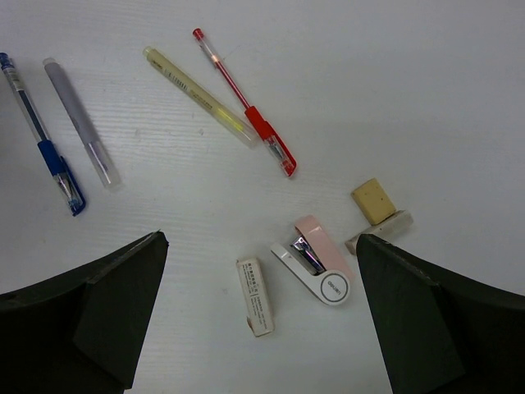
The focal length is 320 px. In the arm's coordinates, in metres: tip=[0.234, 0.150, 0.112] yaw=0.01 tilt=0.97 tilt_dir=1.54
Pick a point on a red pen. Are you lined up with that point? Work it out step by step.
Red pen: at (263, 127)
Where the gripper would land if lowered straight down: (253, 236)
Error right in the picture ≈ 0.008 m
Error up in the picture ≈ 0.088 m
Picture right, in the arm's axes = (cos(yaw), sin(yaw)) = (cos(0.01), sin(0.01)) = (1.000, 0.010)
Picture up, in the arm's axes = (-sin(yaw), cos(yaw)) = (-0.010, 1.000)
Move = error right × picture right + error up × picture up = 0.008 × (1.000, 0.010) + 0.088 × (-0.010, 1.000) = (0.007, 0.088) m
Target = tip + move = (0.234, 0.150) + (0.007, 0.088) = (0.241, 0.238) m
Distance to move = √(0.007² + 0.088²) = 0.088 m
Lined up (within 0.02 m)? 0.088 ≥ 0.02, so no
